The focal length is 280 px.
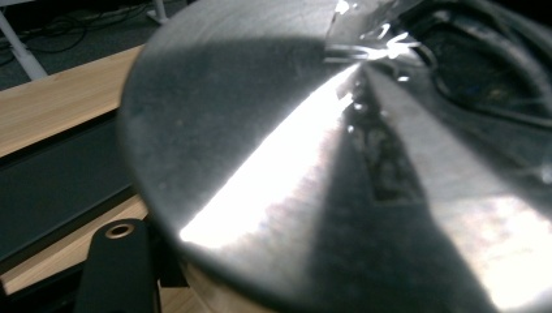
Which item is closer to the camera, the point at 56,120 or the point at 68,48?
the point at 56,120

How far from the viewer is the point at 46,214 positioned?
0.23 m

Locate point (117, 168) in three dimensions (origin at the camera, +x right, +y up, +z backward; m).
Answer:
(-0.151, -0.011, -0.268)

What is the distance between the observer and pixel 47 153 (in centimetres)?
27.3

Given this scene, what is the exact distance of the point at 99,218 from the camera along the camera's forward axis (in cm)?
24.7

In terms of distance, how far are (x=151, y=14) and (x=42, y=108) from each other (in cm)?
189.1

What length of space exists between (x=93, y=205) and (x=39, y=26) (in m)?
2.07

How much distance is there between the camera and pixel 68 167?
0.27 m

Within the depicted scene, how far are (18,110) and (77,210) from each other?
0.17 m

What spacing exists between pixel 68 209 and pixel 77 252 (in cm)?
3.8

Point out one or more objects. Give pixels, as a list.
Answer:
- shiny metal can [339,162]

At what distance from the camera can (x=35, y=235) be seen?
224 mm

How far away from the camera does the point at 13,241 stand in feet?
0.72

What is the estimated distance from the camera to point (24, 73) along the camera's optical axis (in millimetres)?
1361

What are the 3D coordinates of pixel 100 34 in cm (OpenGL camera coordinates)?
(-104.2, 72.6, -166.7)

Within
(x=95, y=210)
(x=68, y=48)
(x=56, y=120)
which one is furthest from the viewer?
(x=68, y=48)

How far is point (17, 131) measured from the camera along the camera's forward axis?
0.966 ft
